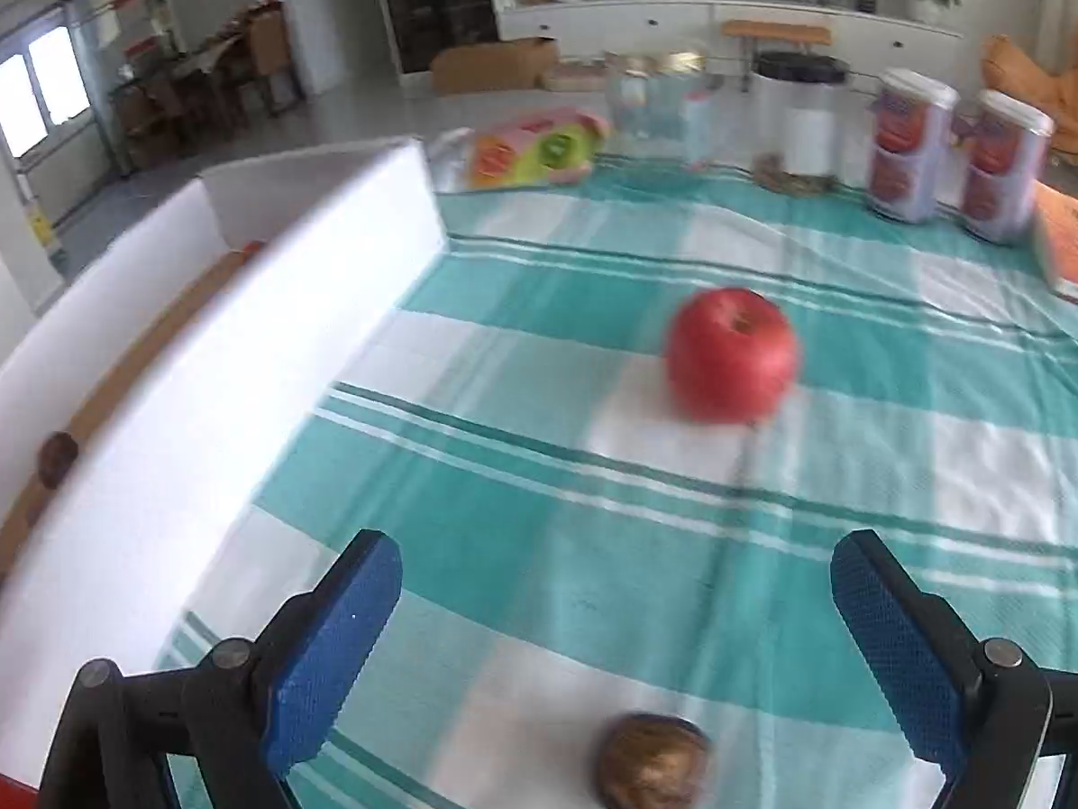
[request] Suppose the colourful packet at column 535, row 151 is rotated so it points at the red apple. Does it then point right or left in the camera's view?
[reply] right
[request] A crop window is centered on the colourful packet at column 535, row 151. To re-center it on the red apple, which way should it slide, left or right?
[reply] right
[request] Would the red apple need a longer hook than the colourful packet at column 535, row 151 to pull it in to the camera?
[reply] no
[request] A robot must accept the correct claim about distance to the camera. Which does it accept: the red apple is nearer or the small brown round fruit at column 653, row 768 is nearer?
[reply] the small brown round fruit is nearer
